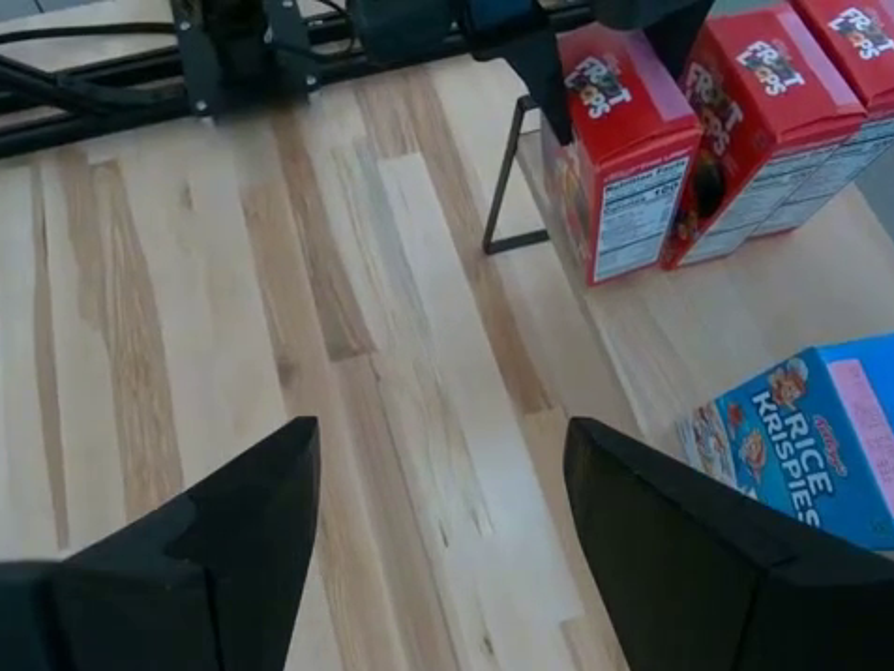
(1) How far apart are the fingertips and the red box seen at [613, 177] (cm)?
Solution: About 18 centimetres
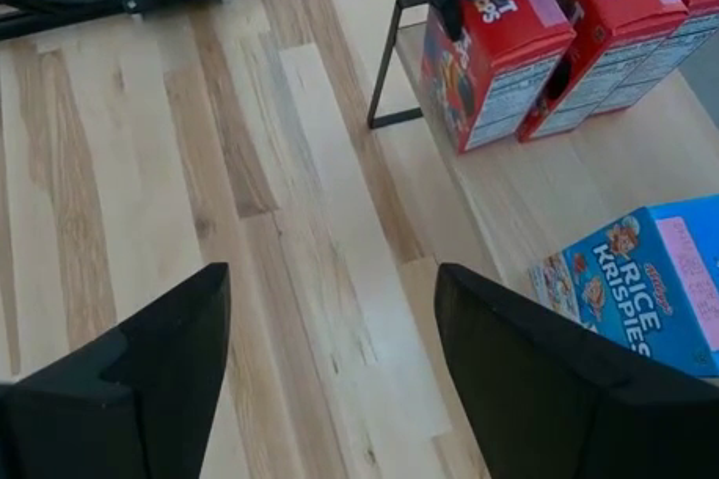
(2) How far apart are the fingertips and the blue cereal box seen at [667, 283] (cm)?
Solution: About 18 centimetres
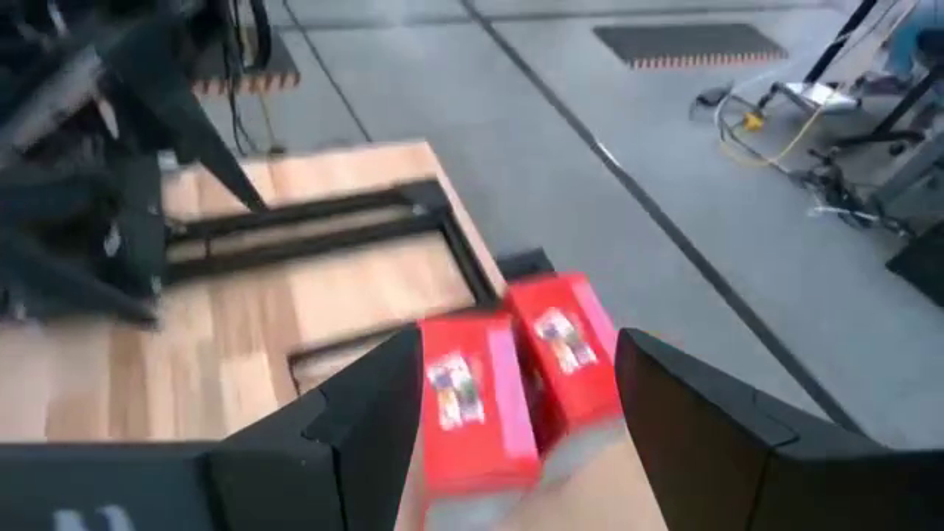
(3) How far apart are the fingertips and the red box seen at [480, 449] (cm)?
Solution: About 9 centimetres
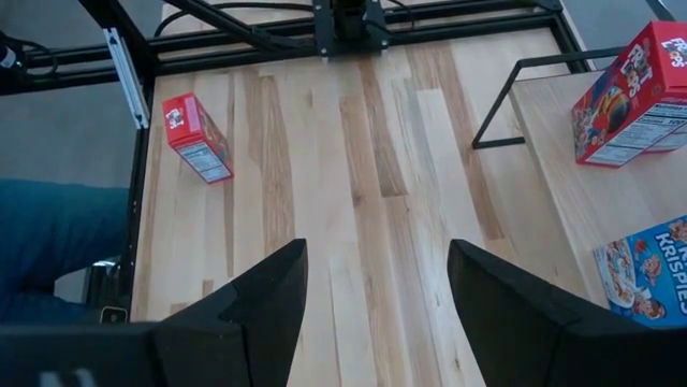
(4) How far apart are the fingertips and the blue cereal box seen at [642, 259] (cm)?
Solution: About 28 centimetres
